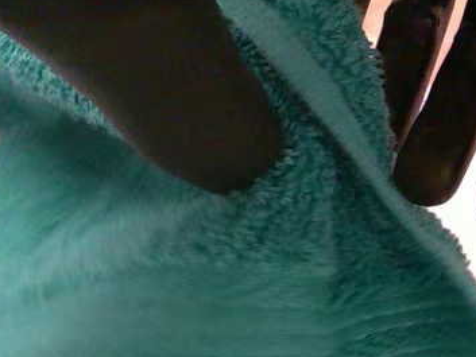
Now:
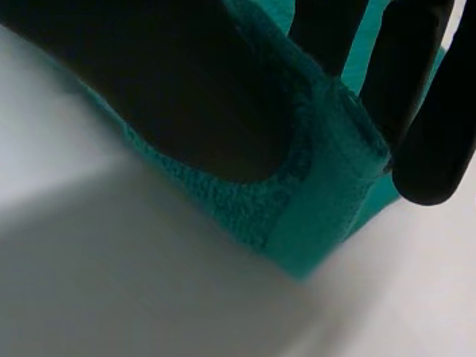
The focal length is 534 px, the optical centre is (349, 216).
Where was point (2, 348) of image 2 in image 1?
out of view
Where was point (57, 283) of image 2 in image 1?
out of view
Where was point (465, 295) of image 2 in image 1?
out of view
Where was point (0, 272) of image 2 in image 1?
out of view
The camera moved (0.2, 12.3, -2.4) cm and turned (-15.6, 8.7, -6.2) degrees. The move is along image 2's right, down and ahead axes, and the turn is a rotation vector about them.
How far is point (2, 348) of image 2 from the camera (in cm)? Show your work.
Same point in image 1: out of view, so can't triangulate
Depth ≈ 13.2 cm
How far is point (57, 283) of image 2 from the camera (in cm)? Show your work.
Same point in image 1: out of view, so can't triangulate
Depth ≈ 14.7 cm
